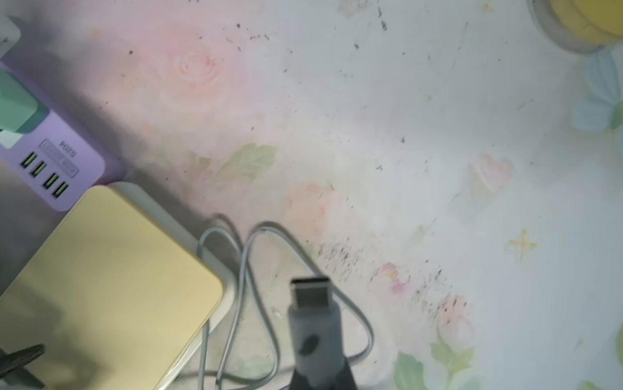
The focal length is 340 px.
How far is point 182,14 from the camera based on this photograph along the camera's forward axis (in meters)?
0.304

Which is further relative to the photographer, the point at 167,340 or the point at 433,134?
the point at 433,134

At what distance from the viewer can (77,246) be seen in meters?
0.257

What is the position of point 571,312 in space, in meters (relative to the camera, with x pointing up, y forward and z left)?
(-0.100, 0.319, -0.240)

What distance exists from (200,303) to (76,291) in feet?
0.296

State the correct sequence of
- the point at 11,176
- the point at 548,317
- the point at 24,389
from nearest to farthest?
the point at 24,389, the point at 11,176, the point at 548,317

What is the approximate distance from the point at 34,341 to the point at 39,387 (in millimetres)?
31

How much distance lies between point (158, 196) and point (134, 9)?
0.160 meters

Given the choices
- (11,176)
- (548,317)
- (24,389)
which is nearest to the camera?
(24,389)

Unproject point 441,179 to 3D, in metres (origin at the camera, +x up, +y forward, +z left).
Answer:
(0.014, 0.314, -0.120)

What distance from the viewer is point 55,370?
252mm

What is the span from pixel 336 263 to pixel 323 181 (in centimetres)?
6.8

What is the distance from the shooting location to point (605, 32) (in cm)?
27.2

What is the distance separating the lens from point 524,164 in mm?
320

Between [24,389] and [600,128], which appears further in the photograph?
[600,128]

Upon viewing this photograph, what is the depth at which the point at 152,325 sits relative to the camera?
0.851 ft

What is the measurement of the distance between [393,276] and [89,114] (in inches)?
11.77

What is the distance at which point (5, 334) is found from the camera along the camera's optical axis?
25.3 cm

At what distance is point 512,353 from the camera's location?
313mm

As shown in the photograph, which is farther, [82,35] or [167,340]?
[82,35]

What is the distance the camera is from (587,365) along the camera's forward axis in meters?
0.318

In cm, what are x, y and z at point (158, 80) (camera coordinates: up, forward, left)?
(9.6, 30.0, 13.7)

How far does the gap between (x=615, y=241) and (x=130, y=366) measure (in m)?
0.434
